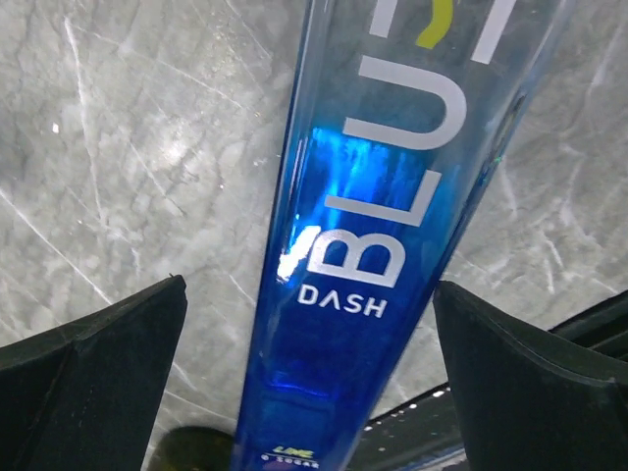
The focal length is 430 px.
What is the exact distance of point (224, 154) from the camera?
0.184m

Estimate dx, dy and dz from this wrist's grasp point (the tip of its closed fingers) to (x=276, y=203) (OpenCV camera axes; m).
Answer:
(-0.009, -0.028, -0.020)

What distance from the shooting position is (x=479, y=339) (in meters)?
0.104

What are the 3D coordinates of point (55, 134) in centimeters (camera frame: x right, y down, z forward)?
(-11.1, -4.3, 18.4)

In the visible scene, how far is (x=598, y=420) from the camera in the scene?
0.058 metres

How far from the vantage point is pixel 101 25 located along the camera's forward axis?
6.17 inches

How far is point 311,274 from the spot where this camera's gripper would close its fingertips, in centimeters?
1.2

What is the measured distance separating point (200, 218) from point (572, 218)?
17.2 cm

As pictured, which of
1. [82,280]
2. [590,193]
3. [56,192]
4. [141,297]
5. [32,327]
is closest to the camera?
[141,297]

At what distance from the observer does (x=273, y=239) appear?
0.135 m

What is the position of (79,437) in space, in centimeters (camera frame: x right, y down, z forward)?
(-4.7, 4.1, 8.7)

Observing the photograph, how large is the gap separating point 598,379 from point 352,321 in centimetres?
9.2

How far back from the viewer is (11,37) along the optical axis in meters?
0.162

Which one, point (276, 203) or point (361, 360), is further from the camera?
point (361, 360)

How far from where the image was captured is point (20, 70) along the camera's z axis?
16.9cm

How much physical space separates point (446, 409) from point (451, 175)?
0.709ft

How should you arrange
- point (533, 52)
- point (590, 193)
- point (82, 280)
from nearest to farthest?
point (533, 52)
point (590, 193)
point (82, 280)

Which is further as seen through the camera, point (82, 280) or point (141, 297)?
point (82, 280)

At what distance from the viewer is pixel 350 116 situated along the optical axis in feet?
0.358

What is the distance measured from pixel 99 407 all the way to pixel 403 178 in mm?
93

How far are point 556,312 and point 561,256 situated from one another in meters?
0.039

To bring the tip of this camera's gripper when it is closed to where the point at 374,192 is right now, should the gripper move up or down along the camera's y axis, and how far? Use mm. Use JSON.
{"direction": "up", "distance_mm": 30}

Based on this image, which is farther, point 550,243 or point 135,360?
point 550,243

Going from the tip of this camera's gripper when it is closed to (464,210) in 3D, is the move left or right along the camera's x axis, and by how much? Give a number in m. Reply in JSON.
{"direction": "right", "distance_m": 0.046}

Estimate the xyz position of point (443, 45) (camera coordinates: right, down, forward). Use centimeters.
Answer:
(3.0, -4.4, 9.8)

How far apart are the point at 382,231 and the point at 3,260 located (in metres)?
0.213

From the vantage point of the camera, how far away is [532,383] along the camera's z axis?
77mm
